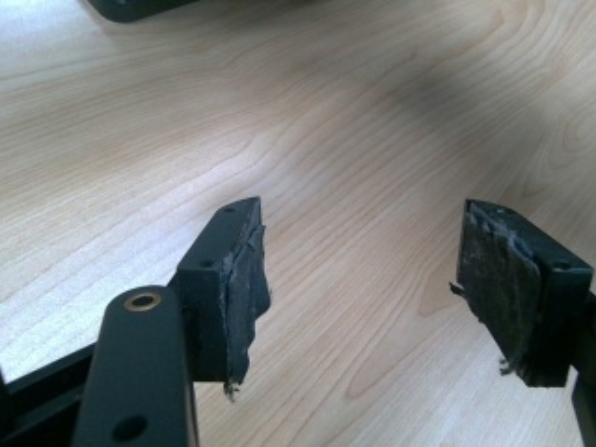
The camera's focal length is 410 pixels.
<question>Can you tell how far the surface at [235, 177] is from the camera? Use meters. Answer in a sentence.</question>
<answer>The camera sees the surface at [235, 177] at a depth of 0.21 m.</answer>
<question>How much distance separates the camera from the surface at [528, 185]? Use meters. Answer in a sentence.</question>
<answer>The range from the camera to the surface at [528, 185] is 0.27 m.</answer>
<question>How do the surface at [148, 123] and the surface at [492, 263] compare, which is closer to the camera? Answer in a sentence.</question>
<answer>Of the surface at [148, 123] and the surface at [492, 263], the one in front from the camera's view is the surface at [492, 263].</answer>
